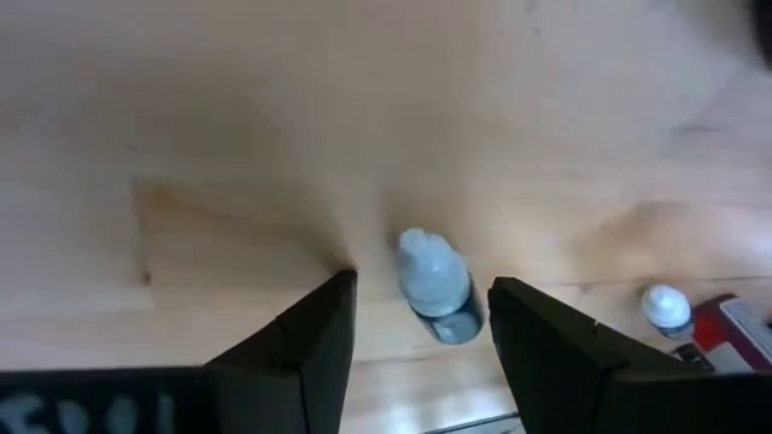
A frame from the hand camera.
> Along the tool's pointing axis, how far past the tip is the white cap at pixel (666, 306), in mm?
36 millimeters
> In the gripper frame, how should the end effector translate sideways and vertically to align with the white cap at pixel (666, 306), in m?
right 0.100 meters, then down 0.029 meters
